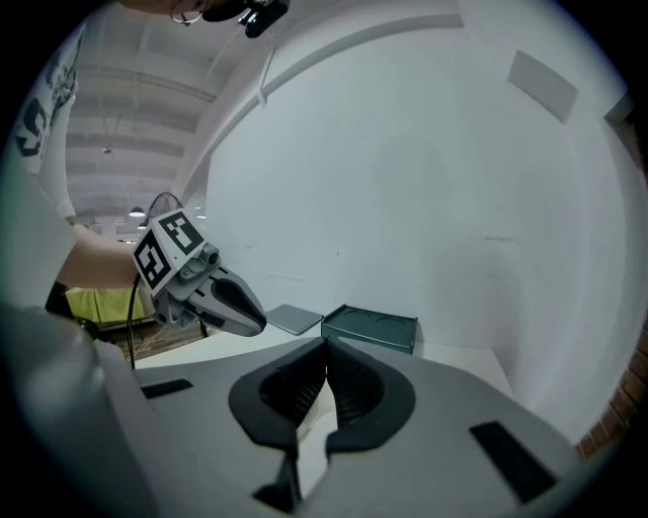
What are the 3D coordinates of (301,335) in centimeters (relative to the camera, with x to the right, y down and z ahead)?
(-7.9, 26.1, 48.1)

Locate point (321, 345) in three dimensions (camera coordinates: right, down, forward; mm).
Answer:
(-2, 58, 94)

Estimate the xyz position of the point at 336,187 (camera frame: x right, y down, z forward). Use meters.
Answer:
(0.045, -0.262, 0.536)

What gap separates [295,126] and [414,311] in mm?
965

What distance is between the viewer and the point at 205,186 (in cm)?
215.2

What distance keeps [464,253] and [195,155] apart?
3234 mm

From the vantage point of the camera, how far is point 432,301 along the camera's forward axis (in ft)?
1.268

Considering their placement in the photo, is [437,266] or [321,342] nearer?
[321,342]

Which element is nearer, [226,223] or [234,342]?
[234,342]

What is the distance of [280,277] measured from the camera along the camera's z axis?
73.6 cm

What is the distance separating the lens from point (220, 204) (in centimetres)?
116.1

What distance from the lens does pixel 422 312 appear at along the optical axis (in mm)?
403

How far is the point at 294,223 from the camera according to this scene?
0.662 metres

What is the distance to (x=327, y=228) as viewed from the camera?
1.869 ft

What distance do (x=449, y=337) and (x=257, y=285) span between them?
930 mm

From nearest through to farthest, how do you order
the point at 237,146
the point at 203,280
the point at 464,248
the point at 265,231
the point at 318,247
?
the point at 203,280
the point at 464,248
the point at 318,247
the point at 265,231
the point at 237,146

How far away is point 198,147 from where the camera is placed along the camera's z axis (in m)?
1.657

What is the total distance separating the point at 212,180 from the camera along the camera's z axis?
4.336 ft

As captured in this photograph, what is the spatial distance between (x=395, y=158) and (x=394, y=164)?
0.074 feet

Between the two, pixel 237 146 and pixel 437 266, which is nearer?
pixel 437 266

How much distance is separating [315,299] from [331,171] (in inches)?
20.52

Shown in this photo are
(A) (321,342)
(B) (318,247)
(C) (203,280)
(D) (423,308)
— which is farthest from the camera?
(B) (318,247)

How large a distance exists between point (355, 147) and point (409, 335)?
0.630 m
